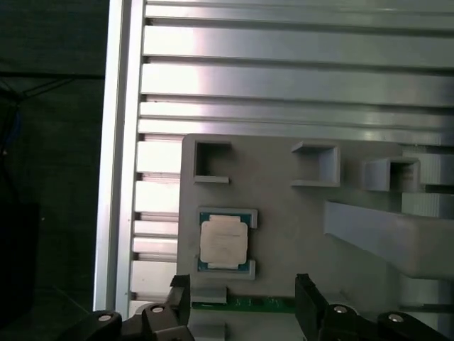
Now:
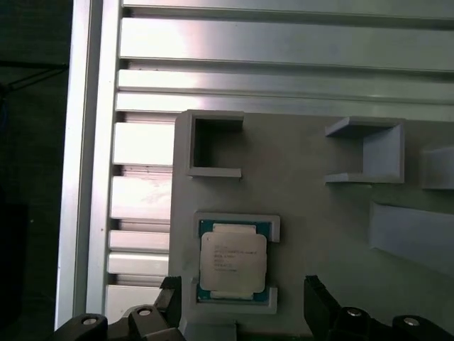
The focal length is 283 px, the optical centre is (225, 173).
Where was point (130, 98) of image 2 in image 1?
[148, 123]
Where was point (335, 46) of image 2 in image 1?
[300, 85]
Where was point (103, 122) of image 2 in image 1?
[128, 142]
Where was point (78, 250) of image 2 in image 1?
[111, 235]
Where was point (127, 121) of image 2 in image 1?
[146, 139]
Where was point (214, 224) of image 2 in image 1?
[210, 216]
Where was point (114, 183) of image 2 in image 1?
[137, 186]
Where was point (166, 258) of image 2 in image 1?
[175, 241]
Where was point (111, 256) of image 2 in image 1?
[135, 239]
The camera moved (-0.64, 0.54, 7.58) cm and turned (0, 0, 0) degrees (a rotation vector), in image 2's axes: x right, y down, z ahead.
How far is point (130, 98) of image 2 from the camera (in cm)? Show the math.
In image 1: (148, 123)
Lens distortion: small
Without the rotation = (148, 123) rotated by (0, 0, 0) degrees = (148, 123)
Disparity in y = 123 - 98 = 25 px
Pixels from centre = 123 - 173 = -50 px
Depth = (focal length × move down - pixels from centre × move ahead) / disparity = (283 × 0.54 - (-50) × 7.58) / 25 = (152.82 - (-379)) / 25 = 531.82 / 25 = 21.3 cm
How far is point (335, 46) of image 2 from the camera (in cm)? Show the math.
In image 1: (300, 85)
Lens distortion: small
Without the rotation = (300, 85) rotated by (0, 0, 0) degrees = (300, 85)
Disparity in y = 85 - 46 = 39 px
Pixels from centre = 85 - 173 = -88 px
Depth = (focal length × move down - pixels from centre × move ahead) / disparity = (283 × 0.54 - (-88) × 7.58) / 39 = (152.82 - (-667.04)) / 39 = 819.86 / 39 = 21.0 cm
